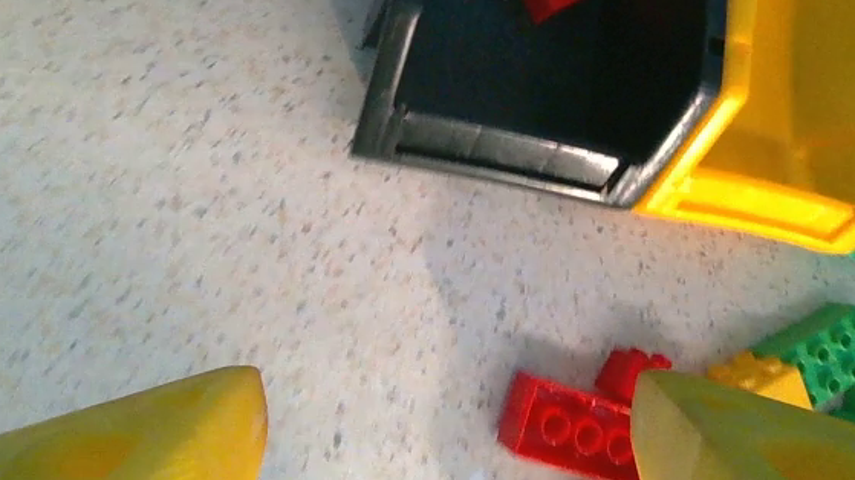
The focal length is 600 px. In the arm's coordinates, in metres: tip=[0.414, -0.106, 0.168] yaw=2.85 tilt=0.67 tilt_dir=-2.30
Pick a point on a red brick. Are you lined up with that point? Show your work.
Red brick: pixel (569, 428)
Where the gripper would land if lowered vertically: (325, 312)
Gap right in the image ≈ 0.098 m
Gap up in the image ≈ -0.048 m
Image right, in the arm's axes = (cos(yaw), sin(yaw)) = (cos(2.85), sin(2.85)) = (-0.958, 0.287)
Image up, in the arm's axes = (-sin(yaw), cos(yaw)) = (-0.287, -0.958)
Move = gap right × image right + gap up × image up = 0.098 × (-0.958, 0.287) + (-0.048) × (-0.287, -0.958) = (-0.080, 0.074) m
New position = tip + move = (0.414, -0.106) + (-0.080, 0.074) = (0.334, -0.032) m
Distance to move = √((-0.080)² + 0.074²) = 0.109 m
Lined up (within 0.02 m)? 0.109 ≥ 0.02, so no
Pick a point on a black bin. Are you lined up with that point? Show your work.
Black bin: pixel (485, 145)
Where the gripper would land if lowered vertically: (325, 312)
Gap right in the image ≈ 0.053 m
Gap up in the image ≈ 0.064 m
Image right, in the arm's axes = (cos(yaw), sin(yaw)) = (cos(2.85), sin(2.85)) = (-0.958, 0.287)
Image up, in the arm's axes = (-sin(yaw), cos(yaw)) = (-0.287, -0.958)
Move = gap right × image right + gap up × image up = 0.053 × (-0.958, 0.287) + 0.064 × (-0.287, -0.958) = (-0.069, -0.046) m
New position = tip + move = (0.414, -0.106) + (-0.069, -0.046) = (0.345, -0.152) m
Distance to move = √((-0.069)² + (-0.046)²) = 0.083 m
Lined up (within 0.02 m)? 0.083 ≥ 0.02, so no
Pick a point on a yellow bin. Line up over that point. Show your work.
Yellow bin: pixel (837, 46)
Where the gripper would land if lowered vertically: (325, 312)
Gap right in the image ≈ 0.246 m
Gap up in the image ≈ 0.128 m
Image right, in the arm's axes = (cos(yaw), sin(yaw)) = (cos(2.85), sin(2.85)) = (-0.958, 0.287)
Image up, in the arm's axes = (-sin(yaw), cos(yaw)) = (-0.287, -0.958)
Move = gap right × image right + gap up × image up = 0.246 × (-0.958, 0.287) + 0.128 × (-0.287, -0.958) = (-0.272, -0.052) m
New position = tip + move = (0.414, -0.106) + (-0.272, -0.052) = (0.142, -0.158) m
Distance to move = √((-0.272)² + (-0.052)²) = 0.277 m
Lined up already (within 0.02 m)? 0.277 ≥ 0.02, so no
